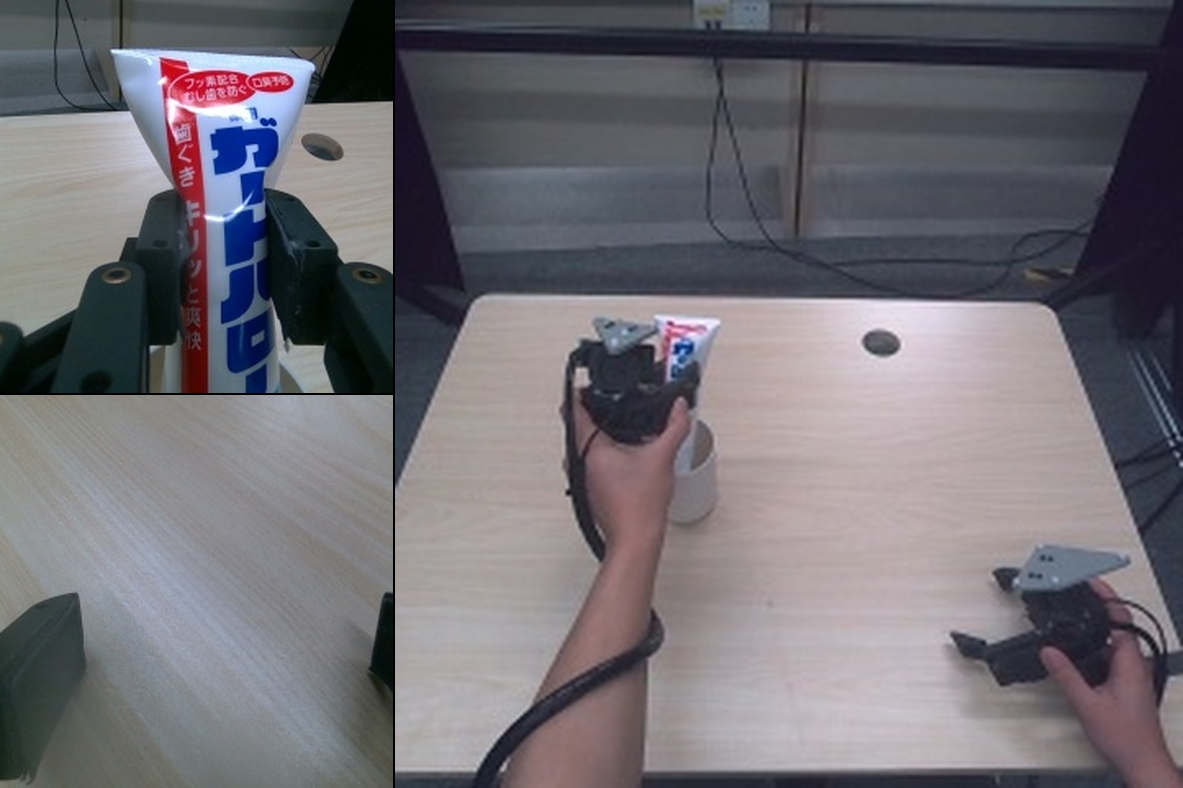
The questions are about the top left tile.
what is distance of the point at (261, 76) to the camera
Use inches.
The point at (261, 76) sits about 3.7 in away.
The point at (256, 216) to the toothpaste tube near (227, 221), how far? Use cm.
Roughly 0.8 cm in a straight line.
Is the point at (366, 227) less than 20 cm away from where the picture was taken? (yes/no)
no
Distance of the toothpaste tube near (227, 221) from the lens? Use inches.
I'd say 3.4 in.
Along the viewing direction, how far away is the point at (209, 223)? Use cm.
8.6 cm from the camera.
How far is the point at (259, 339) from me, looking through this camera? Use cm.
Approximately 8.7 cm.
